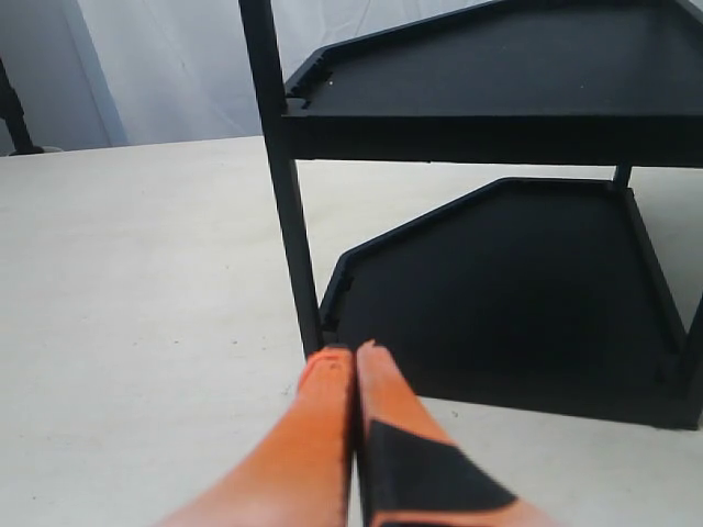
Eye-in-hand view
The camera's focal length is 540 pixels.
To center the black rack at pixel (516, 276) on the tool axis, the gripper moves 12.7 cm right and 10.1 cm down.
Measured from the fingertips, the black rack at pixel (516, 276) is 32.2 cm away.
